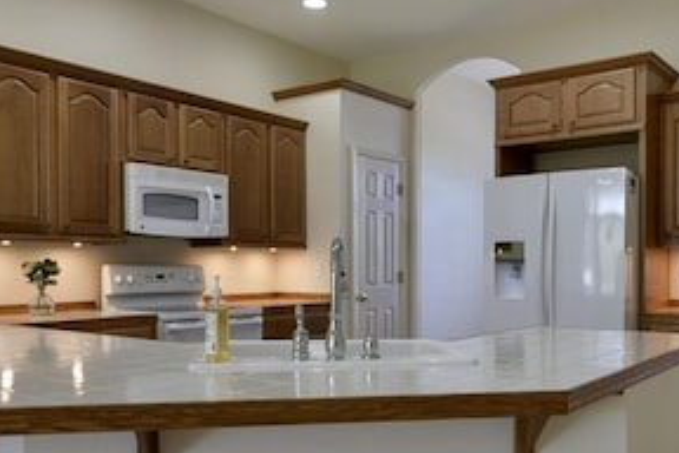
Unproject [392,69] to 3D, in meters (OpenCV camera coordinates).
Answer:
(0.43, -1.25, 6.00)

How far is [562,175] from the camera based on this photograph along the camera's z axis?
4412 mm

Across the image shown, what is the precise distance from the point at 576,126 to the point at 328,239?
1839 millimetres

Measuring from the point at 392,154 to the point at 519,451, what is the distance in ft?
13.4

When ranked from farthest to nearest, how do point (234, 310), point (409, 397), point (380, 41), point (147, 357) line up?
point (380, 41) → point (234, 310) → point (147, 357) → point (409, 397)

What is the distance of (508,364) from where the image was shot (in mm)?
1910

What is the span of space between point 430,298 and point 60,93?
334cm

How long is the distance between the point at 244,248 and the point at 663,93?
2.91 meters

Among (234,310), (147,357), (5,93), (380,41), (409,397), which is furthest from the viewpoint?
(380,41)

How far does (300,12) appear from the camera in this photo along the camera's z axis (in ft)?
16.8

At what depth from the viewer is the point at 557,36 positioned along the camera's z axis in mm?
5127

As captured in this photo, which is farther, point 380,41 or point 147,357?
point 380,41

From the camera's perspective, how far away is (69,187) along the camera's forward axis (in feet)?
12.8

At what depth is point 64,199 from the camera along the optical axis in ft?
12.7

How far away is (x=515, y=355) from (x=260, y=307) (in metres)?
2.65

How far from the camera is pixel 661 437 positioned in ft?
6.98

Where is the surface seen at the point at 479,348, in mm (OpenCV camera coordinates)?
(445, 387, 2278)

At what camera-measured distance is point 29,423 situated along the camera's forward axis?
4.48 ft

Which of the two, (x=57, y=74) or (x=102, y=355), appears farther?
(x=57, y=74)

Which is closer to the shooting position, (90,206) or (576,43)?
(90,206)

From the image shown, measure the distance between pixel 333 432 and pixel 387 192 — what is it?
399 cm

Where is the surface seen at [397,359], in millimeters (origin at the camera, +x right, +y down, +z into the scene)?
(170, 392, 2105)

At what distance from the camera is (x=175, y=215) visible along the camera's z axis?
4.34 meters
